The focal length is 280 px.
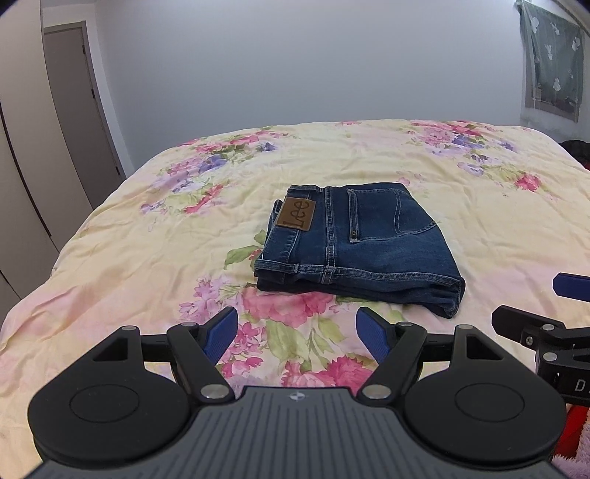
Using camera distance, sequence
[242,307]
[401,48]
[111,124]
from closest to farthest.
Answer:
1. [242,307]
2. [401,48]
3. [111,124]

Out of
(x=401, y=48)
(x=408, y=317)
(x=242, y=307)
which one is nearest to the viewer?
(x=408, y=317)

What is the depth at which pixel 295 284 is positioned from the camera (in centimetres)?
31.0

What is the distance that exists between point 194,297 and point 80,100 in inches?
106.88

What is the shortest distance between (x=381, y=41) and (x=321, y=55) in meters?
0.46

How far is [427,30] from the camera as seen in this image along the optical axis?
4.478ft

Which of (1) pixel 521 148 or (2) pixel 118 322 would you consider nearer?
(2) pixel 118 322

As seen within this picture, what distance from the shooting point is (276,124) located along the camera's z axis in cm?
203.9

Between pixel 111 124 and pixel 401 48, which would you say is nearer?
pixel 401 48

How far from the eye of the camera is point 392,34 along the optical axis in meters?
1.45

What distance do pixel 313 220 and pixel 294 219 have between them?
0.96 inches

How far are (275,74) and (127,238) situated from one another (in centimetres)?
183.3

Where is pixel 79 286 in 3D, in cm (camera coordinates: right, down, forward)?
(-37.4, 6.9, 36.3)

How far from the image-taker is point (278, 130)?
1002 mm

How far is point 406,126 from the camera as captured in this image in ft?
2.81

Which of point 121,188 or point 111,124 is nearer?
point 121,188

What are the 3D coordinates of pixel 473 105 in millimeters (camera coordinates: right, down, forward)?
(1390, -1109, 1627)

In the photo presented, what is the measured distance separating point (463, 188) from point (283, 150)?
1.674 feet

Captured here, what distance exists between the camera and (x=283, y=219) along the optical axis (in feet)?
1.19

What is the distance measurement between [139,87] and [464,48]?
9.192 feet

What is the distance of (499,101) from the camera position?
1.55 metres

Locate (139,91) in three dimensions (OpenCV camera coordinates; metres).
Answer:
(-1.490, -1.466, 1.987)

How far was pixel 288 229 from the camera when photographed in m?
0.35
